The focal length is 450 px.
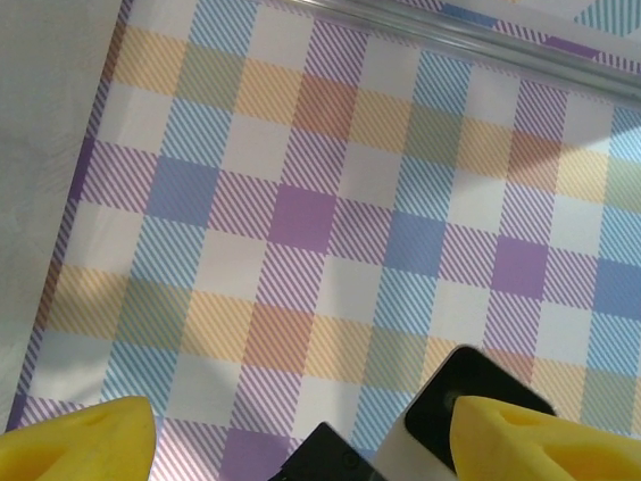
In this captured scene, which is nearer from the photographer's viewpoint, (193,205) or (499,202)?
(193,205)

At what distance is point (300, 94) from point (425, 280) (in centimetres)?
33.8

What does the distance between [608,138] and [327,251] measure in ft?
1.729

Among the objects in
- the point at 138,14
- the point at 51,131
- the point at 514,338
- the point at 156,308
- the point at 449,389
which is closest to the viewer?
the point at 449,389

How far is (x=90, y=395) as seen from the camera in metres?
0.568

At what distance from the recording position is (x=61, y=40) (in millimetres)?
424

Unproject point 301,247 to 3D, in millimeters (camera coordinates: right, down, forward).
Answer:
(-28, 10, 652)

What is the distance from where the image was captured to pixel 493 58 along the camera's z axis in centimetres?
74.0

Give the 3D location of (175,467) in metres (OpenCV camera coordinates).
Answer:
(-0.195, 0.306, 0.582)

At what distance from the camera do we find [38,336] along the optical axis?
56.2cm

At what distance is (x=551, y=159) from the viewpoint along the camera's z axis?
0.752 metres

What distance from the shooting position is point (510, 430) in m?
0.075

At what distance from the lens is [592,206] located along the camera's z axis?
75.5cm

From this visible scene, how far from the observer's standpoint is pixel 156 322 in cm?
59.8

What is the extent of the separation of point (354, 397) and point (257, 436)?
0.147 metres

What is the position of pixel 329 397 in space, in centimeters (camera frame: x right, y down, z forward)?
(1.2, 22.5, 63.5)

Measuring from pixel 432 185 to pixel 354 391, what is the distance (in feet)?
1.094

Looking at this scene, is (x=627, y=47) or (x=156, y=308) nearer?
(x=156, y=308)

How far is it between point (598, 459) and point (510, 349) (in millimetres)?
683

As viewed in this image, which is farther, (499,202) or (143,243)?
(499,202)

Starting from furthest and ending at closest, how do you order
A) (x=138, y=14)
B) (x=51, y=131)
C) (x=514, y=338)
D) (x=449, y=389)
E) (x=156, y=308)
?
(x=514, y=338), (x=138, y=14), (x=156, y=308), (x=51, y=131), (x=449, y=389)

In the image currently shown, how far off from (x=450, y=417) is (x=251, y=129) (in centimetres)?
56.4

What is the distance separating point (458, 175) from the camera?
0.715 m
